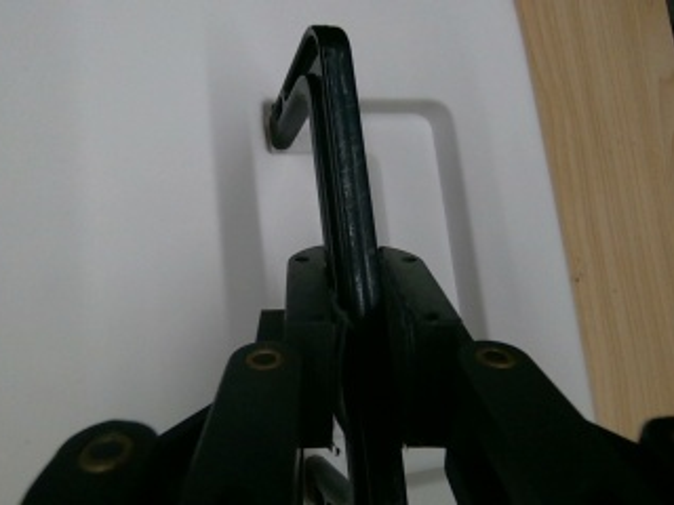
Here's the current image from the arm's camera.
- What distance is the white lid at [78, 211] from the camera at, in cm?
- Around 25.2 cm.
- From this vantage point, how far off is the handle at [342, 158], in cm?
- That's 9.5 cm.
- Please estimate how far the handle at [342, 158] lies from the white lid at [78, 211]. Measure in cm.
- ~21.5 cm
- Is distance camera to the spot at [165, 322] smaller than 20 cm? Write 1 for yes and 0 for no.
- 0
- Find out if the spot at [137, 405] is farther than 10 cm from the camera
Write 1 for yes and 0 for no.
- 1
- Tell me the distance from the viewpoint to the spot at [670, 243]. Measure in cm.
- Close to 34.5 cm.
